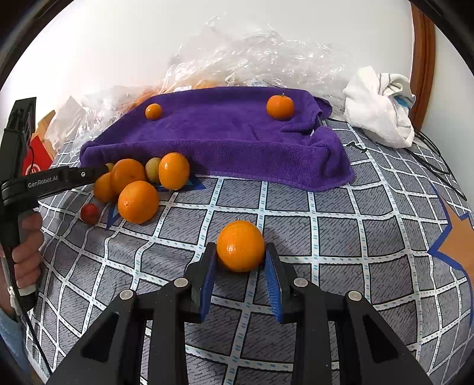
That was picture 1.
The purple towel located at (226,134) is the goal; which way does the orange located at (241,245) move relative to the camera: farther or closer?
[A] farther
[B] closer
A
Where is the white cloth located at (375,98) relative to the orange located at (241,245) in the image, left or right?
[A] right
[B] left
A
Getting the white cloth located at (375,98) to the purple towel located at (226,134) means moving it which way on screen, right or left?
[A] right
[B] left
B
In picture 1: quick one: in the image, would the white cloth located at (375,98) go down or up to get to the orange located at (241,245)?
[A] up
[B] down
B
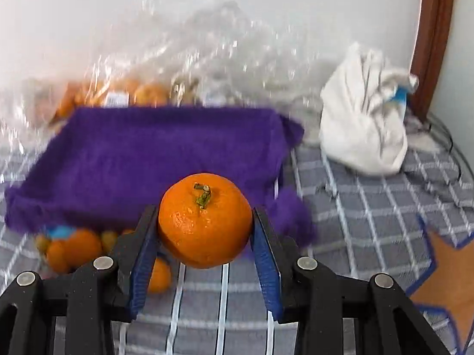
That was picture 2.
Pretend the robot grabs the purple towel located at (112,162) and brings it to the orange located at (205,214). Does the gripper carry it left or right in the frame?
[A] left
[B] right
B
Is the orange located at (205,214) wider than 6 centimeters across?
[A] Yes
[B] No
B
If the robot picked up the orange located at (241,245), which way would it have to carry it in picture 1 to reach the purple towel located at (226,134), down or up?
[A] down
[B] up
B
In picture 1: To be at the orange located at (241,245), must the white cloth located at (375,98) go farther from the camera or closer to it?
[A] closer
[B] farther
A
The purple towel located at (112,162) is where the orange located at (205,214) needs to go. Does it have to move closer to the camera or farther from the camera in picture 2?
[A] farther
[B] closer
A
